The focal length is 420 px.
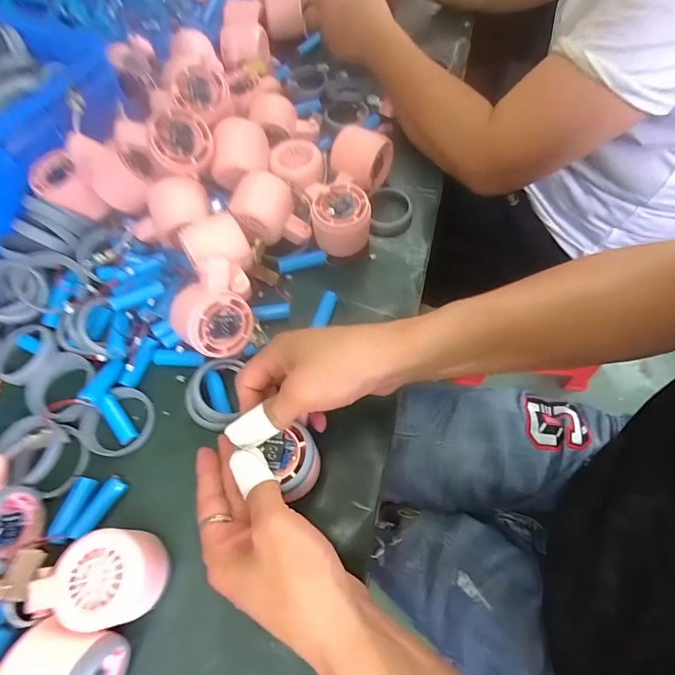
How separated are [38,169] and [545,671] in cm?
66.2

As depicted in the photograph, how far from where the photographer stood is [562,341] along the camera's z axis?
294 mm

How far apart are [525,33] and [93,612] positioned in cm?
88.5

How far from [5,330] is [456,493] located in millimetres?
481

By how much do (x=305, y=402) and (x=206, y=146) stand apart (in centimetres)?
27.8

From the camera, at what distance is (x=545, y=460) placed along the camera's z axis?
0.434m

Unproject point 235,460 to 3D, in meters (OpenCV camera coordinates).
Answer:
(-0.072, 0.087, 0.293)

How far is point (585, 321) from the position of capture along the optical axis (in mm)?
289

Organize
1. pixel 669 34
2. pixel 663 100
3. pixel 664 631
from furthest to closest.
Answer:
pixel 663 100 > pixel 669 34 > pixel 664 631

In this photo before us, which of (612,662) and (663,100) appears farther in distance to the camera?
(663,100)

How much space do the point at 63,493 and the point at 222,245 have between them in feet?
0.821

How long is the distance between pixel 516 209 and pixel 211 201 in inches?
17.96

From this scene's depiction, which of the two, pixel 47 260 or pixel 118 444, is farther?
pixel 47 260

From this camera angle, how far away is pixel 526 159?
1.405ft

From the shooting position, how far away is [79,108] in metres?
0.405

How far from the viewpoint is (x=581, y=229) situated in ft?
1.931

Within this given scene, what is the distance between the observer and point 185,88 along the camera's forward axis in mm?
426

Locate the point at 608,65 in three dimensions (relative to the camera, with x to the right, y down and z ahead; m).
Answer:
(0.233, -0.234, 0.359)

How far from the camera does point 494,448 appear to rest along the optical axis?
0.434m

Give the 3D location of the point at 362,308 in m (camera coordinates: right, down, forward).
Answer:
(0.025, -0.029, 0.414)

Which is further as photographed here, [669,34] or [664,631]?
[669,34]

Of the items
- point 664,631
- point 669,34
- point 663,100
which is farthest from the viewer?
point 663,100

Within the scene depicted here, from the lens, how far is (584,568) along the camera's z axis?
36.1cm
